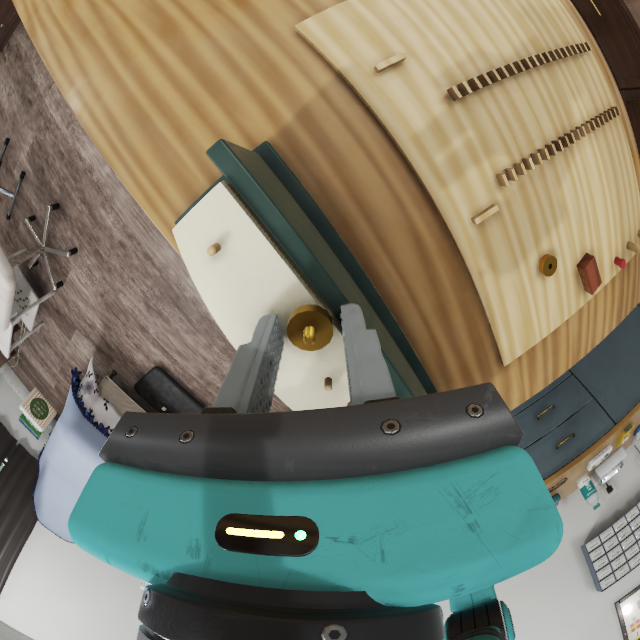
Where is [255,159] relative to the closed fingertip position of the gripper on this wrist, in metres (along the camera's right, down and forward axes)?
(-0.038, -0.110, 0.006)

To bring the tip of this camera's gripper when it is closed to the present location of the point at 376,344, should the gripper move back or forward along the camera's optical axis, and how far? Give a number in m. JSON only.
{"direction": "back", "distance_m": 0.044}

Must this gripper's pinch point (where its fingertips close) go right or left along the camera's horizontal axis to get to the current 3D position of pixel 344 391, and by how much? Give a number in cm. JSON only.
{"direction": "right", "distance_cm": 2.1}

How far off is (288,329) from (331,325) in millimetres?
23

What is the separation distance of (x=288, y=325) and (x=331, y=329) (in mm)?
23

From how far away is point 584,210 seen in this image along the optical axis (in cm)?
19.7

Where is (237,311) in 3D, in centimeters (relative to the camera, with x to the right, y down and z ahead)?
(-4.7, -0.5, 15.3)

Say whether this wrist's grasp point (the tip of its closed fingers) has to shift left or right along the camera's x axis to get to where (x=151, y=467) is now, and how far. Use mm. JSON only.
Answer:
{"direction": "left", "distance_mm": 37}

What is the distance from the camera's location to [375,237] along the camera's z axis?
237mm

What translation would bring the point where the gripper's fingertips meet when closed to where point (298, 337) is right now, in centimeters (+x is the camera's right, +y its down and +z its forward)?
(-0.7, 0.7, -0.6)

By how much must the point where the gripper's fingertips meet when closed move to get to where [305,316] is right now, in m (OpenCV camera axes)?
(-0.003, -0.005, -0.012)

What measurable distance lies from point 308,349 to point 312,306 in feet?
0.079

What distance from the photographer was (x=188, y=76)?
0.522 ft

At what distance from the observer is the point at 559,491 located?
0.740 m

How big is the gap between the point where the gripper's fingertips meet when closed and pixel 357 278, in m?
0.102

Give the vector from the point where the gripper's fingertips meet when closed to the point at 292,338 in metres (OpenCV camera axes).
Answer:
(-0.010, 0.007, -0.006)

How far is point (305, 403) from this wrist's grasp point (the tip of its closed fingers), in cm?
6.6

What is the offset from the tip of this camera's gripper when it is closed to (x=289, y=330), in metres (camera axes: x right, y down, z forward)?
(-0.011, 0.003, -0.008)

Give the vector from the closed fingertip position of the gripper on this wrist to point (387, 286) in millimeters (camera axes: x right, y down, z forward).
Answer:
(70, -35, 107)

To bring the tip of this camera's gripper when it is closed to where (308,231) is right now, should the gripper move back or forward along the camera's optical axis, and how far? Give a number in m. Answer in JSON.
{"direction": "forward", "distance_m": 0.020}
